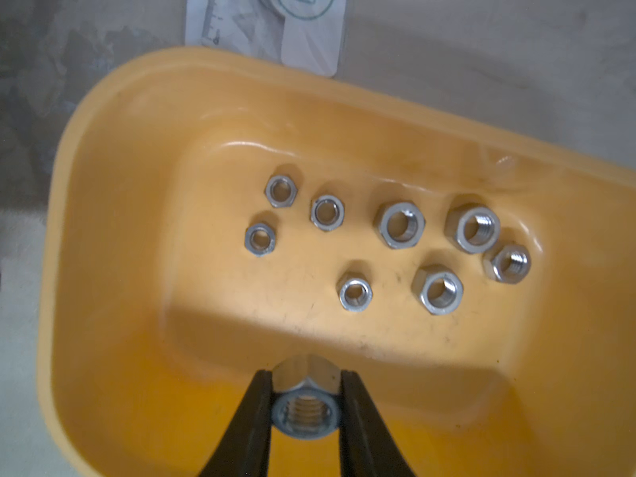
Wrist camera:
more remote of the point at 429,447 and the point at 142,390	point at 429,447
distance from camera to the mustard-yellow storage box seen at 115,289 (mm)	120
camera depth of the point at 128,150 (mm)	102
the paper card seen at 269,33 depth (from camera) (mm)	138
